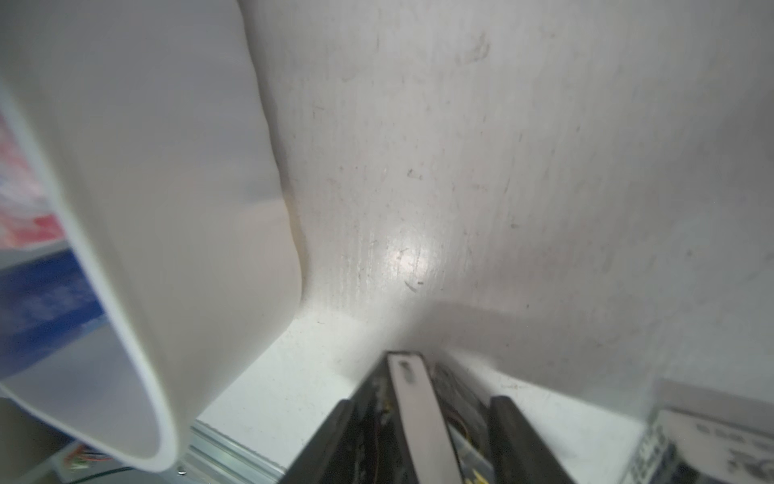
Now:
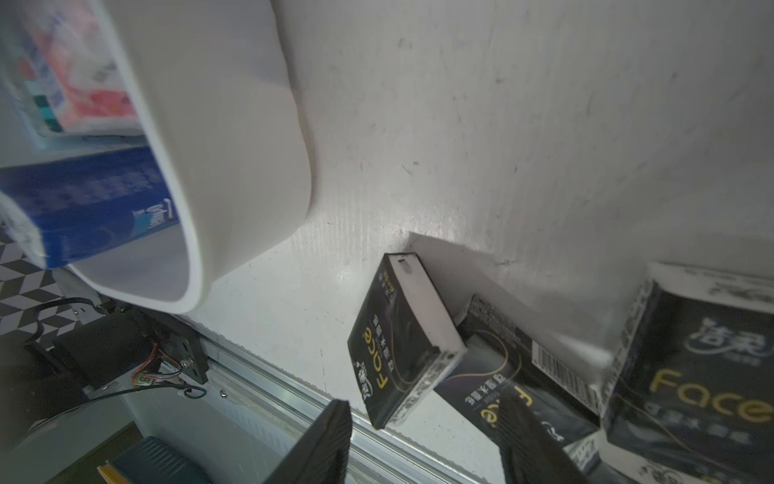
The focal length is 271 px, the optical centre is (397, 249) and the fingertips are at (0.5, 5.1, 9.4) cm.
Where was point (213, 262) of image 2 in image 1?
[185, 410]
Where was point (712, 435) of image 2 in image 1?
out of view
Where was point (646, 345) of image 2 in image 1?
out of view
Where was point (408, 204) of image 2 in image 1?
[409, 317]
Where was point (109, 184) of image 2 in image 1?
[53, 299]
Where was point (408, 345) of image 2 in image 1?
out of view
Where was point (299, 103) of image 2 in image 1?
[291, 208]
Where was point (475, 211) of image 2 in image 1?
[484, 337]
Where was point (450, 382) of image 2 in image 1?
out of view
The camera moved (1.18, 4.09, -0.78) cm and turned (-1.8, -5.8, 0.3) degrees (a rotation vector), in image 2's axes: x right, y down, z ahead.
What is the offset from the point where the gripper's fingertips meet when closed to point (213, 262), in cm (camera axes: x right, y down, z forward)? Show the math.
Same point in image 1: (185, 410)
Lens distortion: small
With the camera's turn undone = (185, 410) rotated by (1.8, 5.8, -0.3) degrees = (230, 389)
Disparity in y = 389 - 262 = 127 px
Pixels from centre = 389 - 249 = 140 px
Depth = (focal length * move down - pixels from centre * move ahead) / disparity = (271 * 4.09 - 140 * (-0.78)) / 127 = (1108.39 - (-109.2)) / 127 = 1217.59 / 127 = 9.6 cm
Right of the camera = (x - centre x) * depth / focal length = (213 - 397) * 9.6 / 271 = -6.5 cm
Down from the camera = (y - centre y) * depth / focal length = (262 - 249) * 9.6 / 271 = 0.5 cm
From the fingertips = (right, down, depth) - fingertips = (-6.5, 0.5, 9.6) - (0.5, 5.1, 9.4) = (-7.0, -4.6, 0.2) cm
Would closing now pinch that exact spot? no
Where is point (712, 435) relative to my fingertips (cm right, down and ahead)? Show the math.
Same point in image 1: out of view, so can't triangulate
Depth by eye ~ 8.3 cm
Right of the camera ~ 9.7 cm
Down from the camera ~ 5.4 cm
From the fingertips = (right, down, depth) - fingertips = (9.7, 5.4, 8.3) - (0.5, 5.1, 9.4) = (9.2, 0.3, -1.1) cm
Would closing now pinch that exact spot? no
